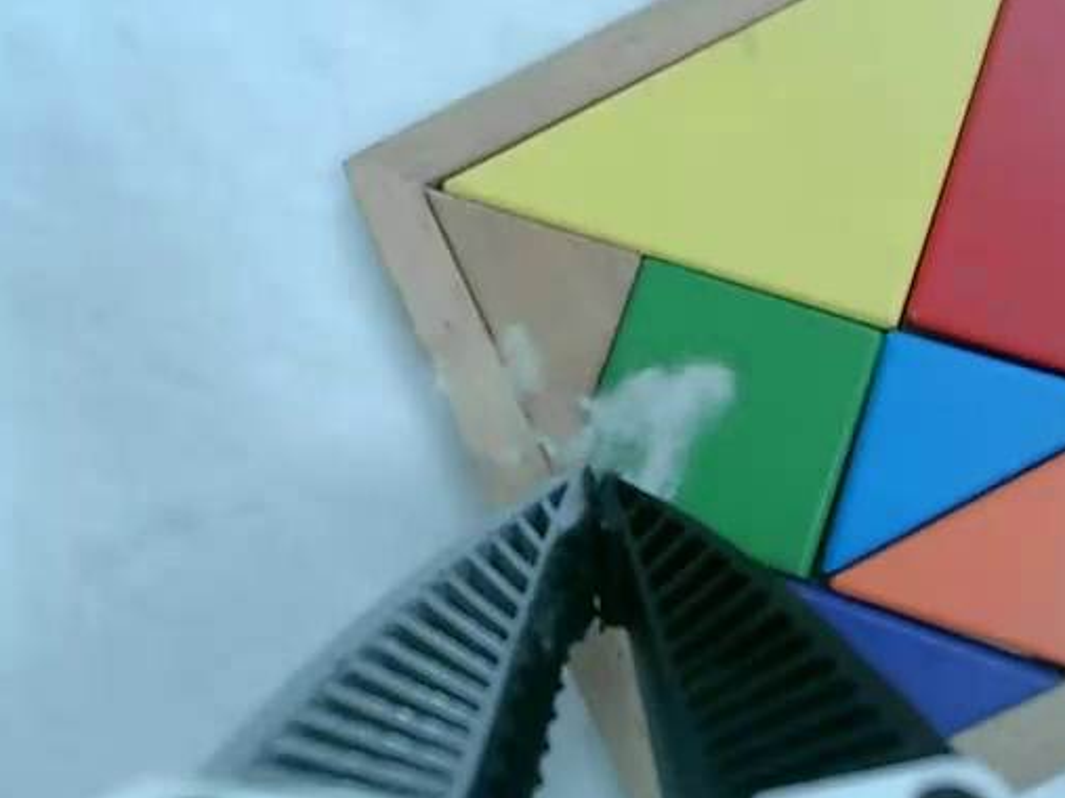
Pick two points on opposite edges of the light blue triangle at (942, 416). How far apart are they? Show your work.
Real size ≈ 2.3 cm
Edges: (899, 334), (982, 489)
Apparent size = sqrt((982 - 899)^2 + (489 - 334)^2) = 176 px
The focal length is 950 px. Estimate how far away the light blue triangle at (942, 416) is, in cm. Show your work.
Distance from the camera = focal length * real size / apparent size = 950 * 2.3 / 176 = 12.4 cm
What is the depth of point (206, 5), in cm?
15.8
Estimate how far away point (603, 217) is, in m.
0.138
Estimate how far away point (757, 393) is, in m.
0.131
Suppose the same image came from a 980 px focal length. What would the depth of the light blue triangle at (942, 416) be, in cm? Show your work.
Distance from the camera = focal length * real size / apparent size = 980 * 2.3 / 176 = 12.8 cm
